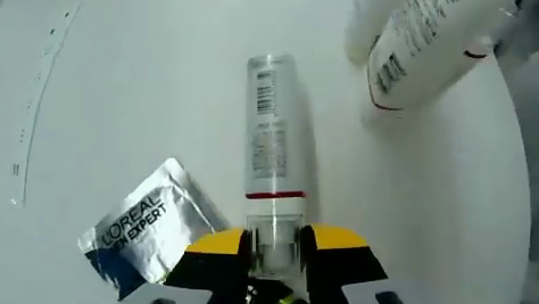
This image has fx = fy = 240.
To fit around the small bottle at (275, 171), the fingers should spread 2.9 cm.
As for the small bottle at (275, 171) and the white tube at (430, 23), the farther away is the small bottle.
